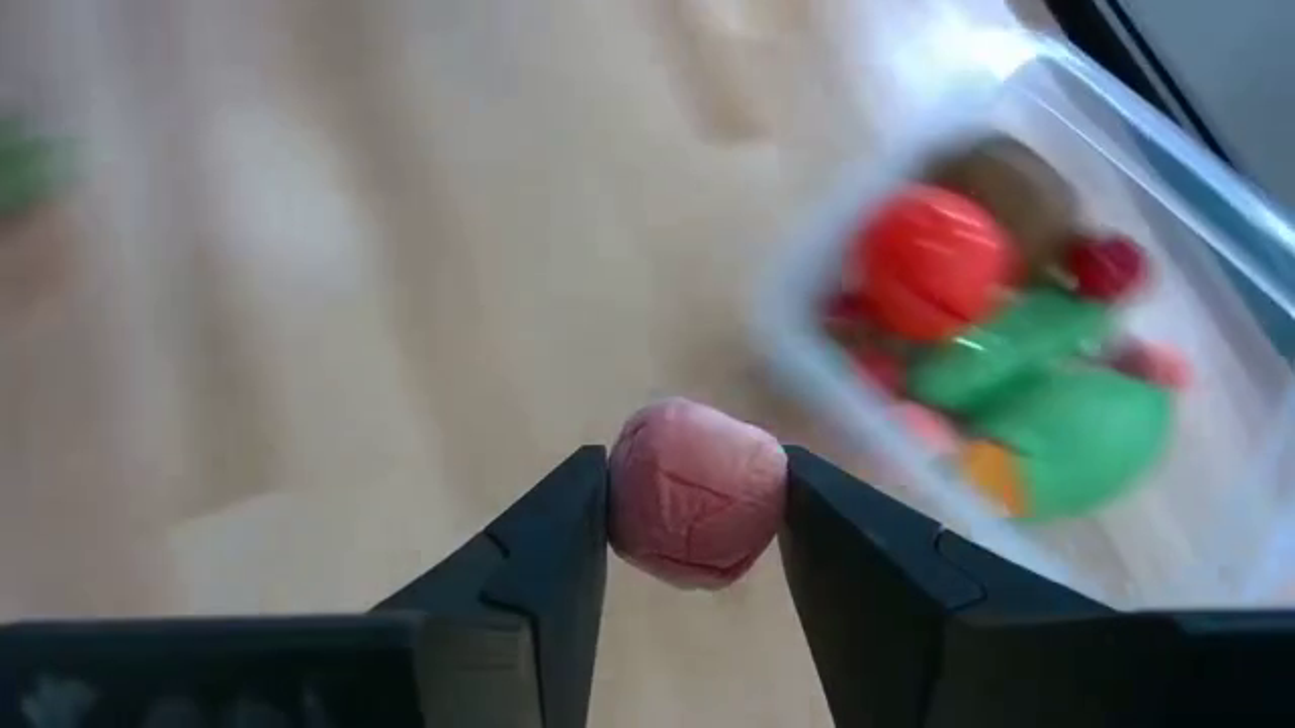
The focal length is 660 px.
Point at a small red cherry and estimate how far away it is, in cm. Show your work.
Pixel: (1107, 263)
Edges: (1067, 267), (1148, 267)
Size in the image = 1148 - 1067 = 81 px
Physical size ~ 3.1 cm
Depth = focal length * physical size / size in the image = 660 * 3.1 / 81 = 25.3 cm
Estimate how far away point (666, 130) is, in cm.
29.5
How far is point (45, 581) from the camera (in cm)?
20.5
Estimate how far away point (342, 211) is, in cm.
25.9
